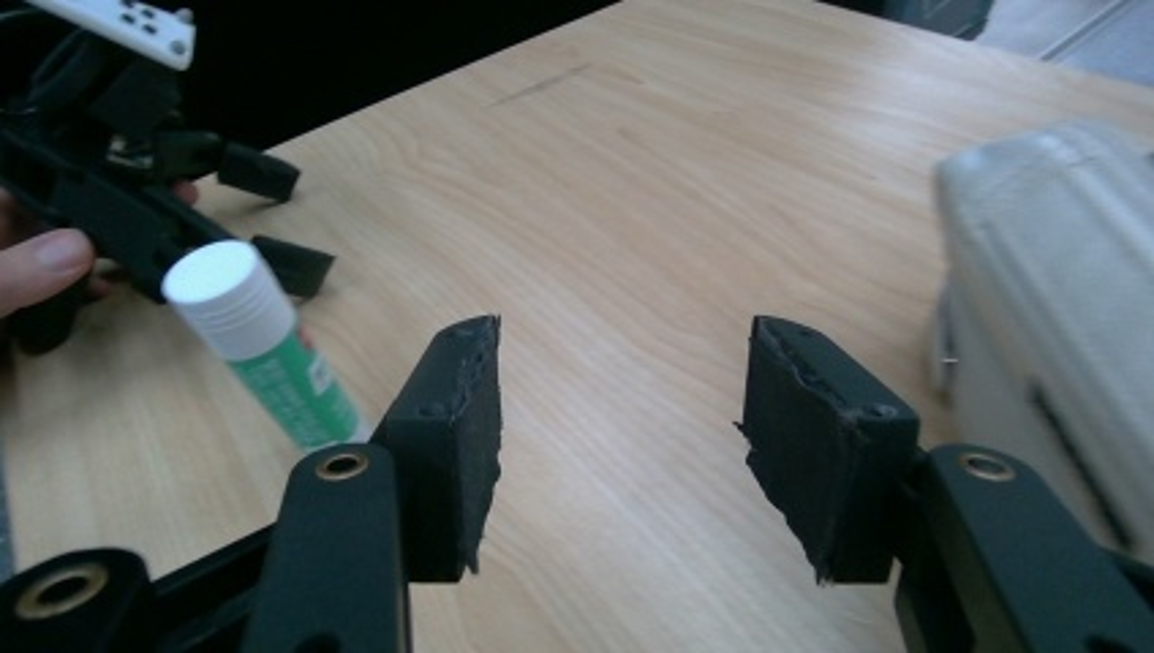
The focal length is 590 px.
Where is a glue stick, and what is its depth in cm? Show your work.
Position in the image: (221, 292)
Edge pixels: (240, 377), (300, 326)
Size in pixels = √((300 − 240)² + (377 − 326)²) = 79 px
Physical size ≈ 2.3 cm
Depth = focal length × physical size / size in pixels = 590 × 2.3 / 79 = 17.2 cm
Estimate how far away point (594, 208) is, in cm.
32.2
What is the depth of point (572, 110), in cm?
39.8
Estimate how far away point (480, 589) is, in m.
0.193
